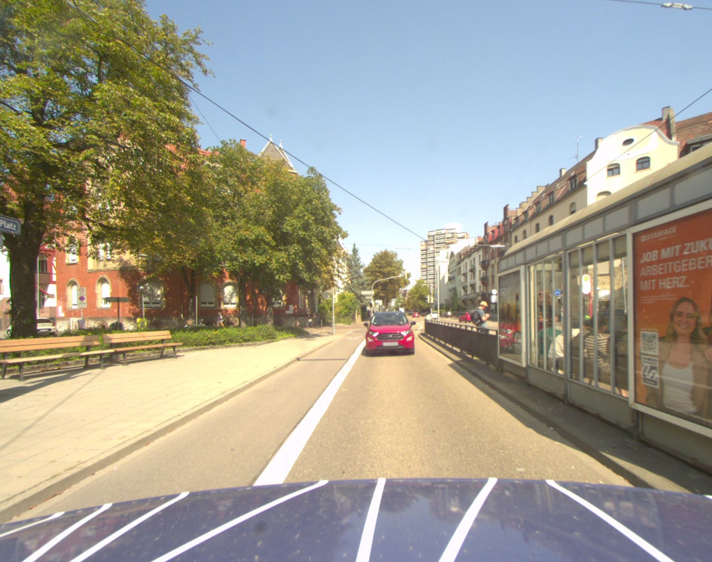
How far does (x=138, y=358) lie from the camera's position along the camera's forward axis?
10.6m

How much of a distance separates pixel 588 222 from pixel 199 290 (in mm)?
32805

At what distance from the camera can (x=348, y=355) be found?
511 inches

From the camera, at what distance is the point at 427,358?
11.1 meters

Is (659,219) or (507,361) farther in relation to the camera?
(507,361)

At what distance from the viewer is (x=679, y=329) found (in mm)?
2516

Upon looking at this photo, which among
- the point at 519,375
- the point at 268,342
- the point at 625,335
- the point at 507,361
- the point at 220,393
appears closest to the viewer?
the point at 625,335

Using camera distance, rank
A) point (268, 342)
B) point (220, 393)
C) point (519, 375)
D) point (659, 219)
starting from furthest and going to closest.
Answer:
point (268, 342) → point (220, 393) → point (519, 375) → point (659, 219)

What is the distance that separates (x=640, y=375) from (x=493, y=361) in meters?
4.56

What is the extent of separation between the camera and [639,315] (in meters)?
2.97

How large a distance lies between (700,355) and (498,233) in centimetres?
6621

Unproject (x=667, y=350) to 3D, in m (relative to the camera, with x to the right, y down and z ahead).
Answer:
(2.75, 0.61, 2.63)

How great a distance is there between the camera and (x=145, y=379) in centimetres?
815

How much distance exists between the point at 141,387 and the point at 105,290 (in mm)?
27222

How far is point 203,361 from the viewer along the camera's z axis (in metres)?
10.9

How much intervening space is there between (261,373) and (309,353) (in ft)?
14.3

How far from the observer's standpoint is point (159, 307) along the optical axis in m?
29.8

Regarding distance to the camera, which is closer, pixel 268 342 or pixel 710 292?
pixel 710 292

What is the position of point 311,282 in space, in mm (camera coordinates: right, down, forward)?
(-2431, 151, 18699)

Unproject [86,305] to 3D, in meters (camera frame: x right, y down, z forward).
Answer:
(-19.85, 1.95, 26.00)

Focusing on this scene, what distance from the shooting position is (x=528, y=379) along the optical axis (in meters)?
5.29

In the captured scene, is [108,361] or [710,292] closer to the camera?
[710,292]

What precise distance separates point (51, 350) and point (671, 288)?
37.1ft
